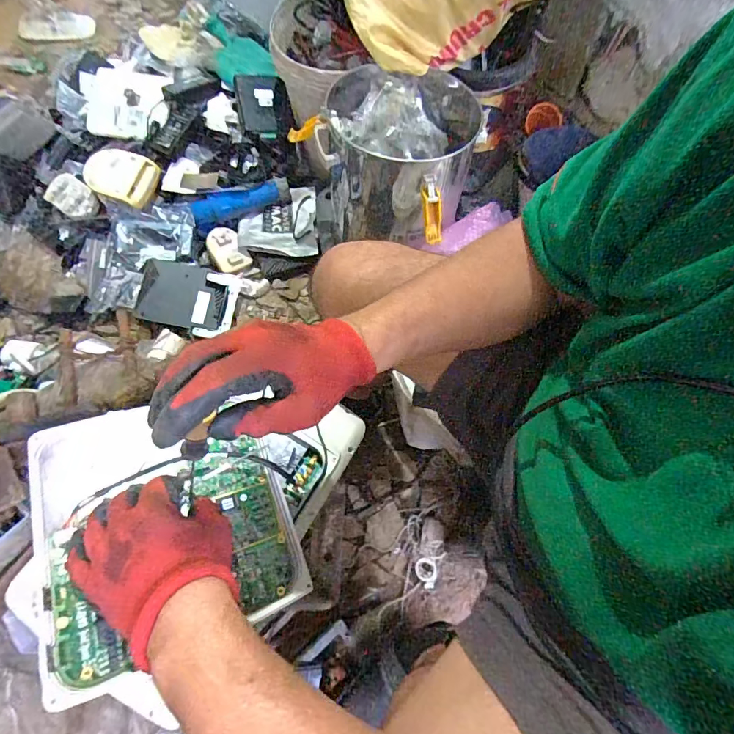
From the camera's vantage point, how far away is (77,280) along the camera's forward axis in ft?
3.290

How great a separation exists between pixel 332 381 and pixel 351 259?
189 mm

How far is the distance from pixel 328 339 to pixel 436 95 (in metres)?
0.759

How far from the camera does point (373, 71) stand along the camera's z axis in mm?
772

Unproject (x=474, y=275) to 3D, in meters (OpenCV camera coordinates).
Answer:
(0.098, -0.084, 0.371)

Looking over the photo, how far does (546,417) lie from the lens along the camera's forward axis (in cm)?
32.9

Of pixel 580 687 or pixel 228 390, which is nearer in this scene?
pixel 228 390

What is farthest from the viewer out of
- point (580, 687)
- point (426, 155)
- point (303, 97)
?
point (303, 97)

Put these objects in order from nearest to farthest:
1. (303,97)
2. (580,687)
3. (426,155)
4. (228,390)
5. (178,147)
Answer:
(228,390)
(580,687)
(426,155)
(303,97)
(178,147)

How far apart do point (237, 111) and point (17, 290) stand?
2.292ft

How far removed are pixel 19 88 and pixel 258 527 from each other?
166.9cm

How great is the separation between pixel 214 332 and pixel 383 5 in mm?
705

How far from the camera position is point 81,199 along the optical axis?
37.70 inches

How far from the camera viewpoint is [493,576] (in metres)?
0.419

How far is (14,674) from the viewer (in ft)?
1.335

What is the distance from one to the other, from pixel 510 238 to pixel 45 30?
181.9cm

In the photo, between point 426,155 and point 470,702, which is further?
point 426,155

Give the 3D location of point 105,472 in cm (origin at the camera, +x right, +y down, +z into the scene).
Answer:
(-24.8, 9.9, 40.3)

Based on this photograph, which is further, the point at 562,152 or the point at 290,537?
the point at 562,152

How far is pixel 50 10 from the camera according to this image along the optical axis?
4.341 feet

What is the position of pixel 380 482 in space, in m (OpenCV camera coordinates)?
(0.030, 0.233, 0.848)

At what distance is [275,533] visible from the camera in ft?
1.396

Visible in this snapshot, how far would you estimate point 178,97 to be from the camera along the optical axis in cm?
99.2
